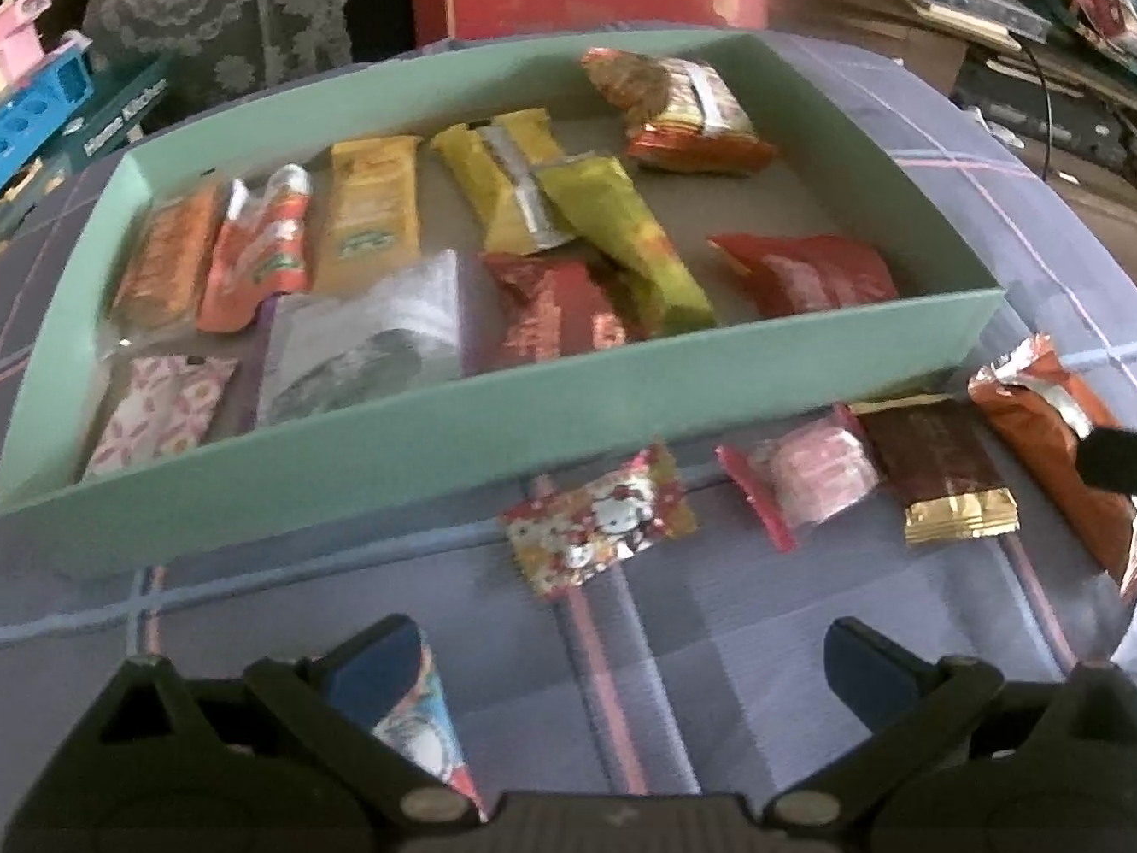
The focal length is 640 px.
Range to the Hello Kitty packet at pixel (600, 517)? In centimeters, please.
19.9 centimetres
Range to the teal box at pixel (442, 440)? In centimeters, please.
18.3 centimetres
Range to the orange packet at pixel (1047, 432)? In centimeters, please.
21.6 centimetres
Range to the pink packet at pixel (808, 471)? In centimeters, please.
20.9 centimetres
Range to the colourful packet at pixel (429, 726)? In centimeters, please.
16.3 centimetres
Planning a pinch grasp on the Hello Kitty packet at pixel (600, 517): how wide is it? In centimeters, please.
2.8 centimetres
How long is the Hello Kitty packet at pixel (600, 517) please? In centimeters, please.
6.0 centimetres
